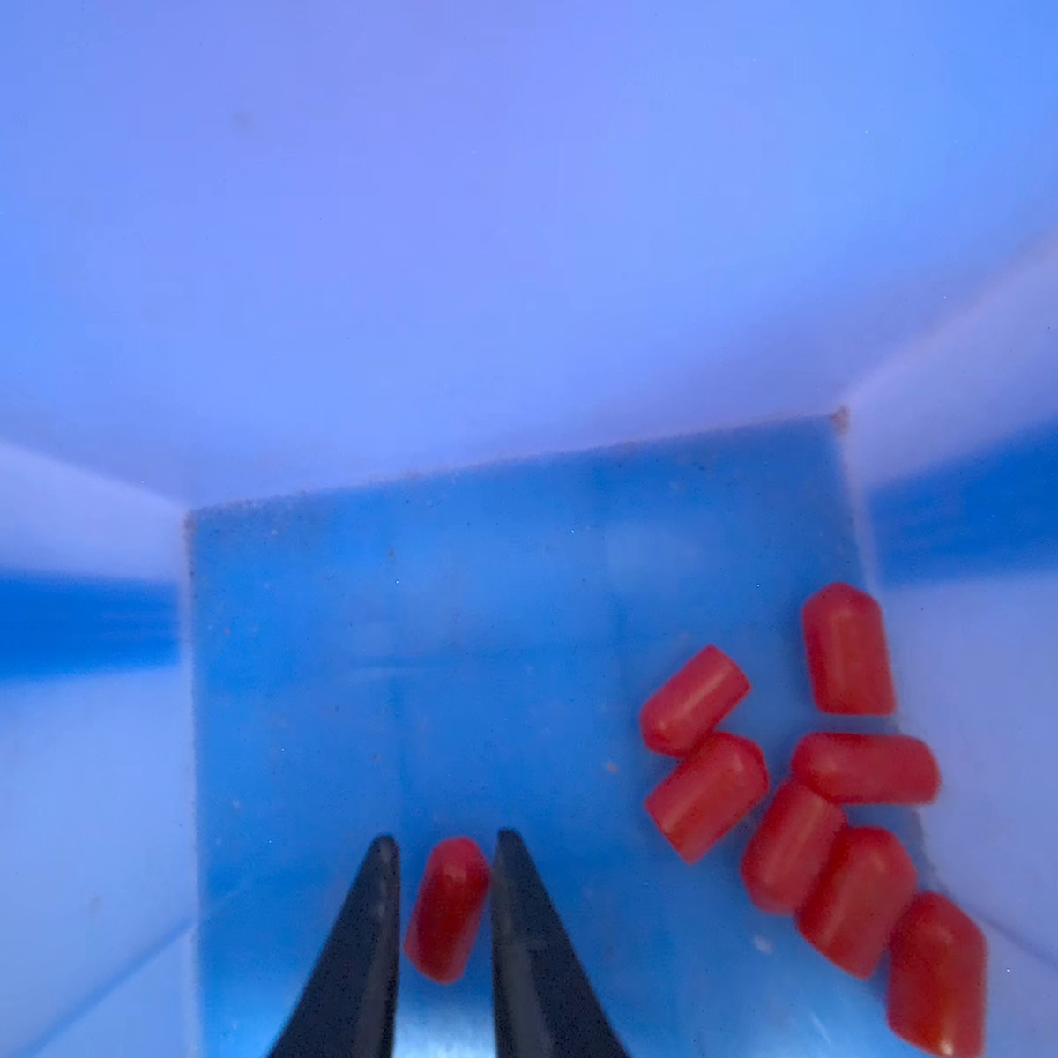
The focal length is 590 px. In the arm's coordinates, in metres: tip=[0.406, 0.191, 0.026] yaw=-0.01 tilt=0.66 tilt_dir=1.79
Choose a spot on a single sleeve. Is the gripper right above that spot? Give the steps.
Single sleeve: pixel (447, 910)
Where the gripper would land: (466, 841)
Error right in the picture: about -0.003 m
Error up in the picture: about -0.010 m
Picture right, in the arm's axes = (cos(yaw), sin(yaw)) = (cos(-0.01), sin(-0.01)) = (1.000, -0.010)
Picture up, in the arm's axes = (-sin(yaw), cos(yaw)) = (0.010, 1.000)
Move = error right * picture right + error up * picture up = -0.003 * (1.000, -0.010) + (-0.010) * (0.010, 1.000) = (-0.003, -0.010) m
Goal = tip + move = (0.406, 0.191) + (-0.003, -0.010) = (0.403, 0.181) m
Length of the move = sqrt((-0.003)^2 + (-0.010)^2) = 0.010 m
Lined up (within 0.02 m)? 0.010 < 0.02, so yes
